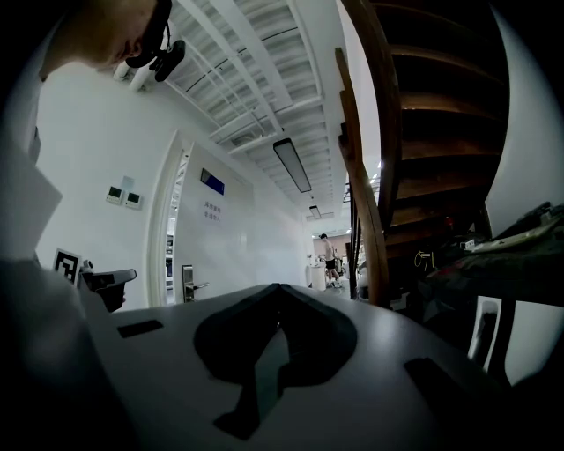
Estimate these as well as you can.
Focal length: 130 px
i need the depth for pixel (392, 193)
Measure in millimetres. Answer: About 700 millimetres
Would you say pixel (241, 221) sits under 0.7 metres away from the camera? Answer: No
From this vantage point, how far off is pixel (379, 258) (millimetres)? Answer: About 899 millimetres
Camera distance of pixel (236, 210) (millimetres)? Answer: About 1302 millimetres
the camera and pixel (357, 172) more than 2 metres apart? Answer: No
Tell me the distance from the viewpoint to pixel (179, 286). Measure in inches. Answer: About 23.1 inches
